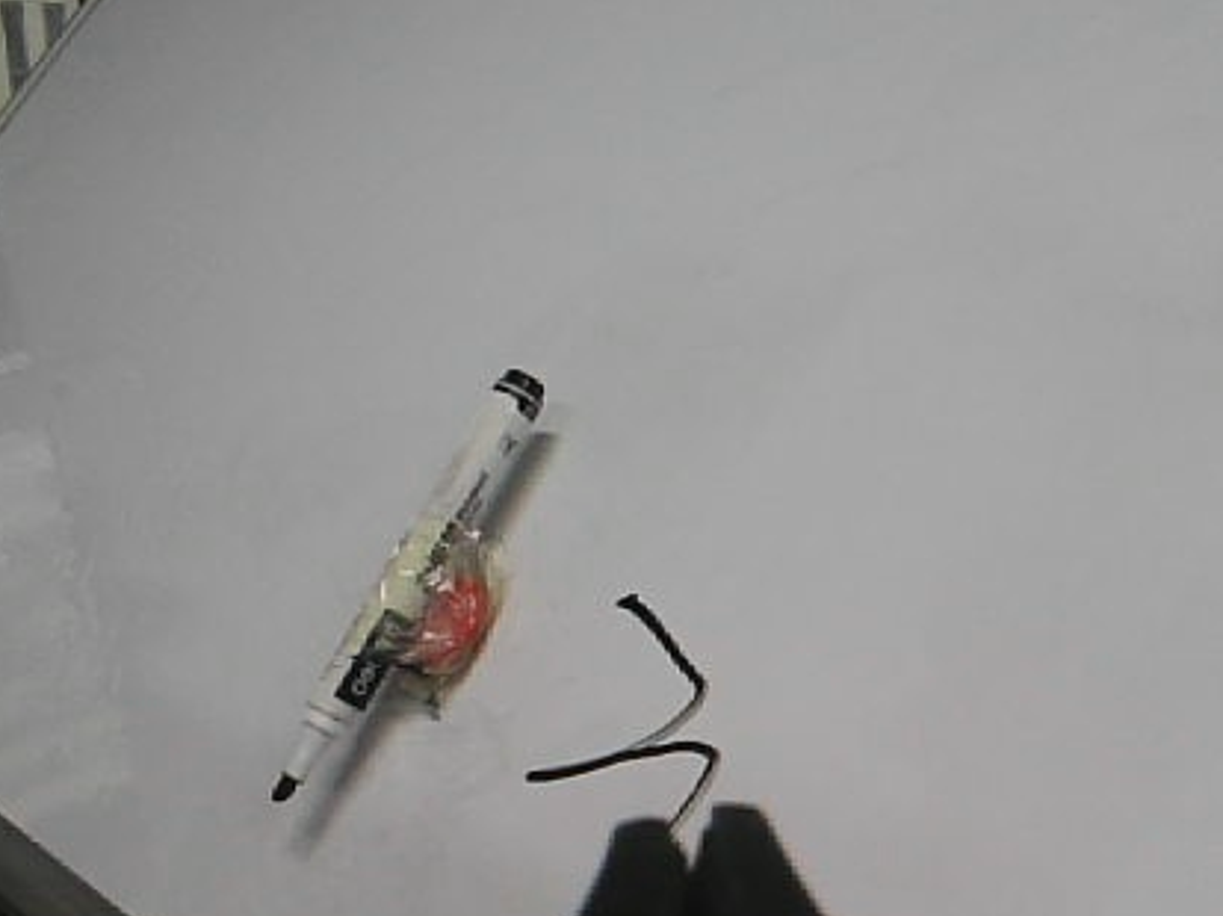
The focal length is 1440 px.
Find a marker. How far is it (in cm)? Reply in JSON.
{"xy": [462, 500], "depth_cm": 41.8}
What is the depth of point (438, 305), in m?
0.513
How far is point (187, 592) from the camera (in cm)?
51.2
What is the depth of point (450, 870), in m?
0.376
